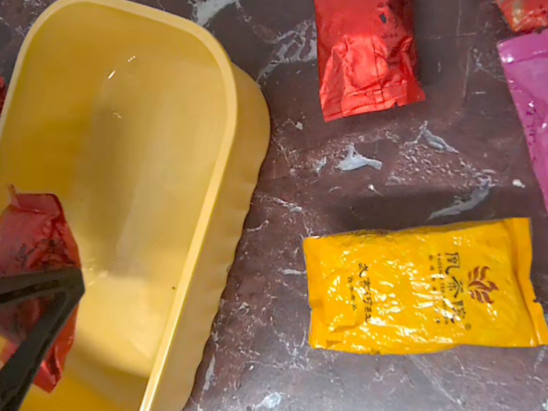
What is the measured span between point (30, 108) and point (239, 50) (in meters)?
0.139

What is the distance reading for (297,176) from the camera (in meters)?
0.302

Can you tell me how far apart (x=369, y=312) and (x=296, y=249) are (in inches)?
2.72

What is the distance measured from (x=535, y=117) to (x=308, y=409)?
19.2 centimetres

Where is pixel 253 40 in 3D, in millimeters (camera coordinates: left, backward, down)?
(13, -316, -99)

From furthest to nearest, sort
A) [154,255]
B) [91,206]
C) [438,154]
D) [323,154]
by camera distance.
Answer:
[91,206] → [154,255] → [323,154] → [438,154]

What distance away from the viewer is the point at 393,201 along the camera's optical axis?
276 mm

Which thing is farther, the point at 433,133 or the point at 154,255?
the point at 154,255

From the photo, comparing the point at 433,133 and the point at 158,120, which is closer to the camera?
the point at 433,133

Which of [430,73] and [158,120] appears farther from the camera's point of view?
[158,120]

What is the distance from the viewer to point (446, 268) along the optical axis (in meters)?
0.231

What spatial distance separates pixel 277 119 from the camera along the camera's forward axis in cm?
30.8

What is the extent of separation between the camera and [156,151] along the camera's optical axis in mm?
342

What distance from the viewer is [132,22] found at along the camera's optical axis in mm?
291

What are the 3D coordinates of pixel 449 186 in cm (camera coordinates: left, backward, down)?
(-9.3, -26.3, -1.0)

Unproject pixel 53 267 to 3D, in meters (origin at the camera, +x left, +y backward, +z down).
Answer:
(0.117, -0.273, 0.030)

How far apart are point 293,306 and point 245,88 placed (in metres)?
0.123

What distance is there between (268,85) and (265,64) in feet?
0.043

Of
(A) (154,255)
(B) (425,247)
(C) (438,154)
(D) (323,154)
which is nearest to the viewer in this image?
(B) (425,247)

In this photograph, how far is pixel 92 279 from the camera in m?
0.366

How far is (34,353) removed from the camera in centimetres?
25.0

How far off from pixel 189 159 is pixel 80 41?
10.0cm

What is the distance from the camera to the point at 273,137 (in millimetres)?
309
